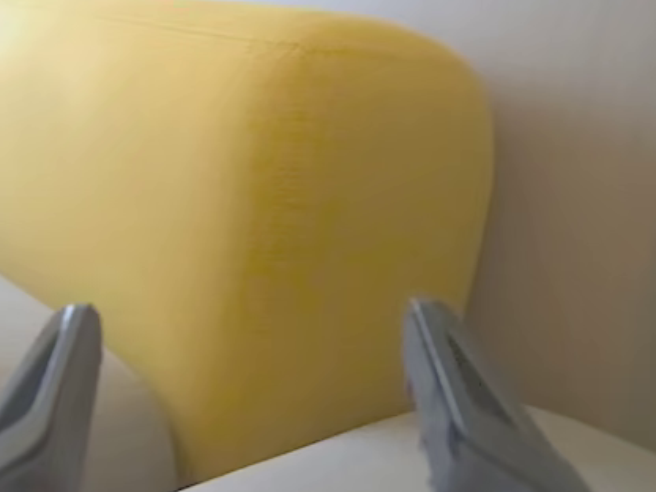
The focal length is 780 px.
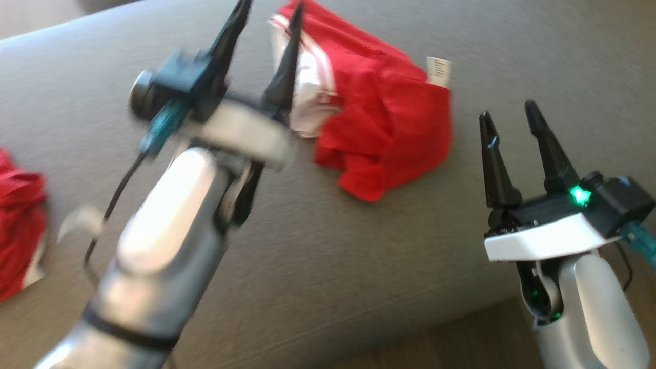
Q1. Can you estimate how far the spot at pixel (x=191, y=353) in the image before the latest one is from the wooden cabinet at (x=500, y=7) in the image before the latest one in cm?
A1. Approximately 45.3cm.

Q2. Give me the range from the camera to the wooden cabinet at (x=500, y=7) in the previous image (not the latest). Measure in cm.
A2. Approximately 77.8cm.

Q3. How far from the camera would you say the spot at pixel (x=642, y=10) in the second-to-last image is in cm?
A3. Approximately 68.3cm.

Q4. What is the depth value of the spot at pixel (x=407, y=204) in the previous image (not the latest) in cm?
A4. Approximately 69.3cm.

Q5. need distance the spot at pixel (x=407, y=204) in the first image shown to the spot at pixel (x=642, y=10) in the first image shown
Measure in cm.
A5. Approximately 26.0cm.

